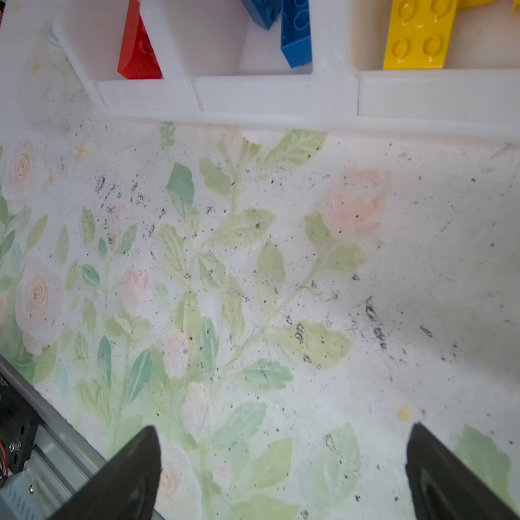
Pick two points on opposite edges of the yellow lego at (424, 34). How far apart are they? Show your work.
True size ≈ 3.1 cm
Endpoints: (389, 29), (449, 38)
Size in the image = √((449 − 389)² + (38 − 29)²) = 61 px
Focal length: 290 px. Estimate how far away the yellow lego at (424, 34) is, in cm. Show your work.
Depth = focal length × true size ÷ size in the image = 290 × 3.1 ÷ 61 = 14.7 cm
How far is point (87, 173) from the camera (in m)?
0.335
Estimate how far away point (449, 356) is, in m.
0.167
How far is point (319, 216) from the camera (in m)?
0.208
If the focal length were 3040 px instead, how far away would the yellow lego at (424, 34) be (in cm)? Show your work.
Depth = focal length × true size ÷ size in the image = 3040 × 3.1 ÷ 61 = 154.5 cm
